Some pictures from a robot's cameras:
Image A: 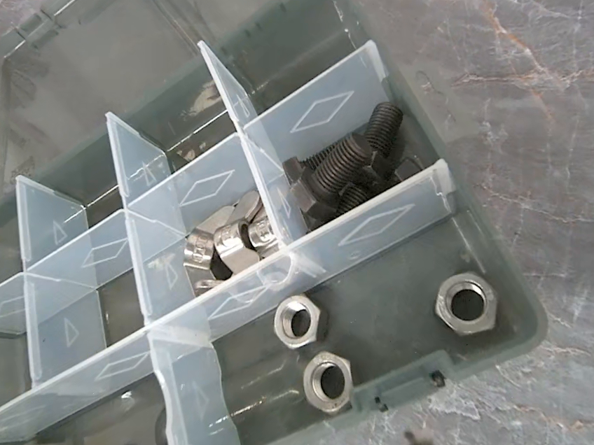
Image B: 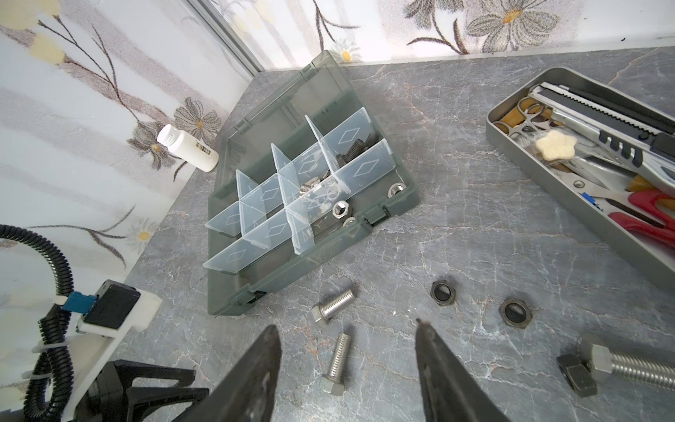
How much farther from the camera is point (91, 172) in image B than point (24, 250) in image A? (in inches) 8.7 inches
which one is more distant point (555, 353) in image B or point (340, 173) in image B Point (340, 173) in image B
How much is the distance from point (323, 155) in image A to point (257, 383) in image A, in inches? 4.5 inches
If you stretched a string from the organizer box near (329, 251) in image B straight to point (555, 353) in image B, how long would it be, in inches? 8.5 inches
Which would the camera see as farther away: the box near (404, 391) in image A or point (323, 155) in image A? Point (323, 155) in image A
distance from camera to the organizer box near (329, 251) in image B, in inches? 11.3 inches
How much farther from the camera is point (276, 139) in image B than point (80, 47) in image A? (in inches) 3.2 inches
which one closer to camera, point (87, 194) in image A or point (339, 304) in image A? Point (339, 304) in image A
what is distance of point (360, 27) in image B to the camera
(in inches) 16.7 inches
